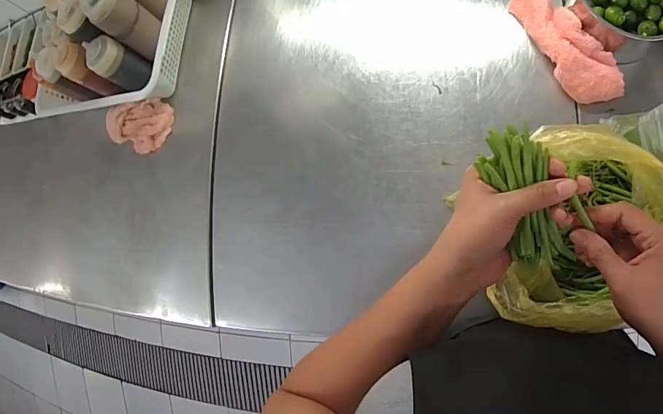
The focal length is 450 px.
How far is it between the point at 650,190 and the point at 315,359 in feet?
1.285

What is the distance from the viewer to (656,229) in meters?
0.287

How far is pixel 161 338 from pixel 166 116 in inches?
53.45

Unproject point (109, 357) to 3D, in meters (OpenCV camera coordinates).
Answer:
(-1.149, 0.732, 1.949)

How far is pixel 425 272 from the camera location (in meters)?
0.360

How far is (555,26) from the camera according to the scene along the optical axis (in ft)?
1.689

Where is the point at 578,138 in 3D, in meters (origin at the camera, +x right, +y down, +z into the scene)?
(0.234, -0.065, 0.380)

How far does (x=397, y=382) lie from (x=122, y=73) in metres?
0.615

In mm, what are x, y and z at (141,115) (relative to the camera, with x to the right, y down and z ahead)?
(-335, -143, 715)

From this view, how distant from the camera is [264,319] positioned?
66.6cm

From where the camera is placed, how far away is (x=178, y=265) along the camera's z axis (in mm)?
710

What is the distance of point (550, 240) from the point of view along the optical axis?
1.119 ft

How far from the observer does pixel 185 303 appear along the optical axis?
70.5cm

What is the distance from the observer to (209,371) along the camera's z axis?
1769mm

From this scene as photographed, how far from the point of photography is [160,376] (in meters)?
1.863
